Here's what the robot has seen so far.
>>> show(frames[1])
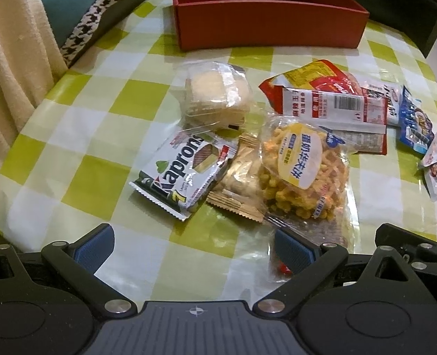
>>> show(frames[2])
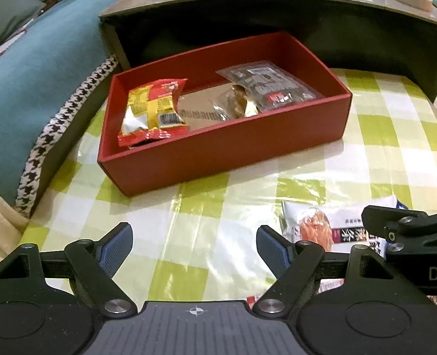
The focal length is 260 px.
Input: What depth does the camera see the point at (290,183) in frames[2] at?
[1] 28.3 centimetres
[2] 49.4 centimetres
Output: [1] 28.3 centimetres
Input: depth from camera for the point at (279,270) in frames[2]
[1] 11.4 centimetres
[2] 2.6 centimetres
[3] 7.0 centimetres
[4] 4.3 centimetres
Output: [1] 11.4 centimetres
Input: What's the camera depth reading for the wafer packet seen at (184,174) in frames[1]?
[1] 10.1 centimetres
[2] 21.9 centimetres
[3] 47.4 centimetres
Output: [2] 21.9 centimetres
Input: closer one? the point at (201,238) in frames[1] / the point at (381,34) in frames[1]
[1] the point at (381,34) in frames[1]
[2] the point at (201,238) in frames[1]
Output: [2] the point at (201,238) in frames[1]
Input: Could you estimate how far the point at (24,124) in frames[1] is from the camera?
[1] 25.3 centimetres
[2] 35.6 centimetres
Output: [1] 25.3 centimetres
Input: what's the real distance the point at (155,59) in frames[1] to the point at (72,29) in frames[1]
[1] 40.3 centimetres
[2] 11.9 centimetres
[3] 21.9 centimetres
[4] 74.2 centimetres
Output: [2] 11.9 centimetres
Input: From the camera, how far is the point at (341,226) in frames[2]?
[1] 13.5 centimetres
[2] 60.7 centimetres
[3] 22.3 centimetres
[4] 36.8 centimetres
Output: [3] 22.3 centimetres
